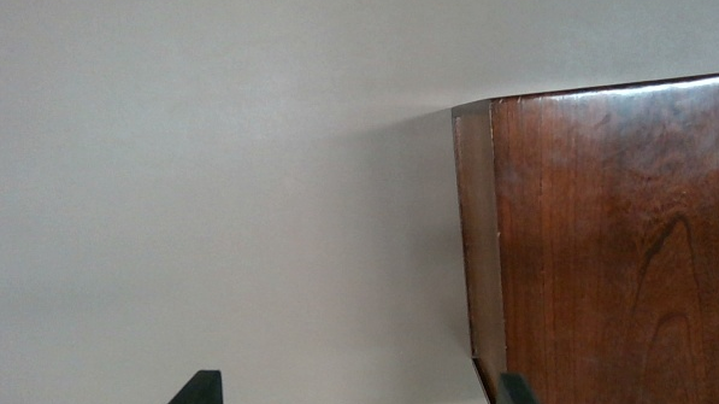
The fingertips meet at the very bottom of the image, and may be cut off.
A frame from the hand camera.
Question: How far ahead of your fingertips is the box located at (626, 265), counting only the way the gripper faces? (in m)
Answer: 0.244

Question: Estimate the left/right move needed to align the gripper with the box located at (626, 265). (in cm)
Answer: right: 21.8

